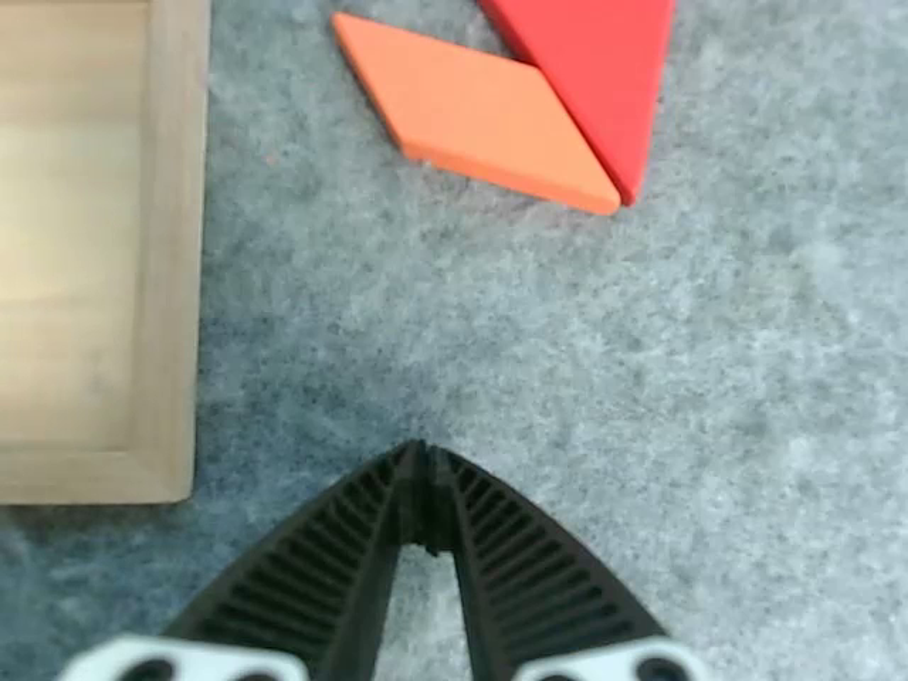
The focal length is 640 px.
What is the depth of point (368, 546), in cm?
9.6
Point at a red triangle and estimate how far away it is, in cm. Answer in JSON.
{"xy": [598, 50], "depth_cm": 14.1}
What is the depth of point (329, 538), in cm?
9.6
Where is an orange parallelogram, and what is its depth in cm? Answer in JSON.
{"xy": [480, 114], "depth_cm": 13.7}
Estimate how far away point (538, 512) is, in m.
0.102
